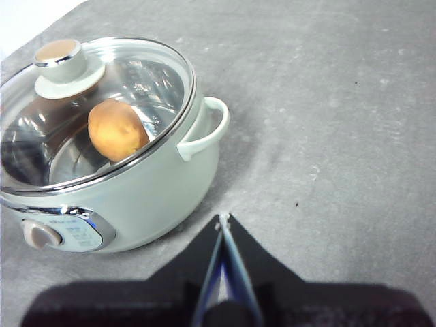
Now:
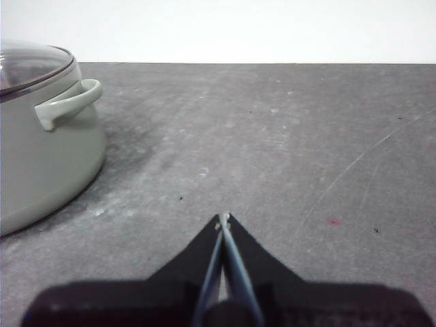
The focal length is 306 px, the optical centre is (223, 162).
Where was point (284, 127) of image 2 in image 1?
[398, 109]
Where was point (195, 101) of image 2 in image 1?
[289, 64]
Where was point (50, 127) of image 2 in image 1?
[189, 160]
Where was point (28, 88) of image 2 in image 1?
[173, 129]
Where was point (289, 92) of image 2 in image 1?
[399, 51]
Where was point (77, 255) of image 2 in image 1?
hidden
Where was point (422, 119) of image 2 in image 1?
out of view
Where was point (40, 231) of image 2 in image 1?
[179, 231]
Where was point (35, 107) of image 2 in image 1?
[178, 145]
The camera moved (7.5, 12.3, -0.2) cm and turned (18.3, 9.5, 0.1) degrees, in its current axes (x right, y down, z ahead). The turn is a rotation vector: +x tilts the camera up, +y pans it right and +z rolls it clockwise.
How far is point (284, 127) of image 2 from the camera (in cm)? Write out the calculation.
In image 1: (398, 109)
Lens distortion: small
Without the rotation = (398, 109) rotated by (-18.3, -9.5, -0.1) degrees = (335, 208)
Disparity in y = 208 - 127 = 81 px
Pixels from centre = 208 - 162 = 46 px
Depth = (focal length × move down - pixels from centre × move ahead) / disparity = (306 × 12.3 - 46 × (-0.2)) / 81 = (3763.8 - (-9.2)) / 81 = 3773 / 81 = 46.6 cm
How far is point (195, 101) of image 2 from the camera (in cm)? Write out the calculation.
In image 1: (289, 64)
Lens distortion: small
Without the rotation = (289, 64) rotated by (-18.3, -9.5, -0.1) degrees = (235, 166)
Disparity in y = 166 - 101 = 65 px
Pixels from centre = 166 - 162 = 4 px
Depth = (focal length × move down - pixels from centre × move ahead) / disparity = (306 × 12.3 - 4 × (-0.2)) / 65 = (3763.8 - (-0.8)) / 65 = 3764.6 / 65 = 57.9 cm
